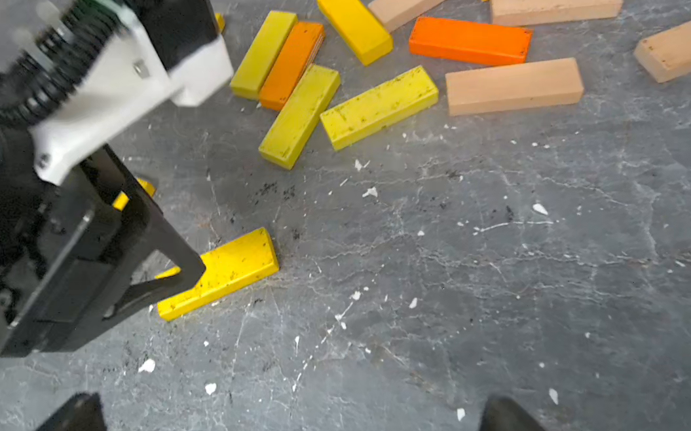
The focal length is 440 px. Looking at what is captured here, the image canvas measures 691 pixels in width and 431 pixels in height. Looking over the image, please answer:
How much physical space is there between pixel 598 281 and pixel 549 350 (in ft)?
0.164

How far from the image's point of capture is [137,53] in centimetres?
15.2

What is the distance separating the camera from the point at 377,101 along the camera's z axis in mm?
345

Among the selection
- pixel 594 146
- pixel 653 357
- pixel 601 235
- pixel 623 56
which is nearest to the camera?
pixel 653 357

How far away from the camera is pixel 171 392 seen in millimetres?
298

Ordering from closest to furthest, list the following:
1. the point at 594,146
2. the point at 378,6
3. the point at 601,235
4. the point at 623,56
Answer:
1. the point at 601,235
2. the point at 594,146
3. the point at 623,56
4. the point at 378,6

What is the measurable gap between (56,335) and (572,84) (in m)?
0.340

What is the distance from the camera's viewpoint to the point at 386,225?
12.58 inches

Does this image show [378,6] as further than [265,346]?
Yes

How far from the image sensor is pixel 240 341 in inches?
11.98

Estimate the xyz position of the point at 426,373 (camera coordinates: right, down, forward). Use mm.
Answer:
(45, 86, 280)

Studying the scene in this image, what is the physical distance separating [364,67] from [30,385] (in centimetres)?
35.1

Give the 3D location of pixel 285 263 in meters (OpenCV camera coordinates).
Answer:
(-0.045, 0.031, 0.321)

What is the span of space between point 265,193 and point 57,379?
197 mm

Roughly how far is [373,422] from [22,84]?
0.792 feet

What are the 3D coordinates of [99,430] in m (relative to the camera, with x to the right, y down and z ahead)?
(-0.047, 0.038, 0.084)

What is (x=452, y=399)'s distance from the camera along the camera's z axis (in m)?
0.273

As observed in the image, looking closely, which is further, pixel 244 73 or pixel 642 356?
pixel 244 73

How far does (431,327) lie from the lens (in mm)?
290

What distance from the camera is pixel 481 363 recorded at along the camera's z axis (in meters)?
0.278

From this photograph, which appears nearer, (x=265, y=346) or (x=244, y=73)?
(x=265, y=346)

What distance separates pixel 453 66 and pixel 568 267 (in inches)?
6.57

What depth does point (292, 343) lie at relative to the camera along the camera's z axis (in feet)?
0.980
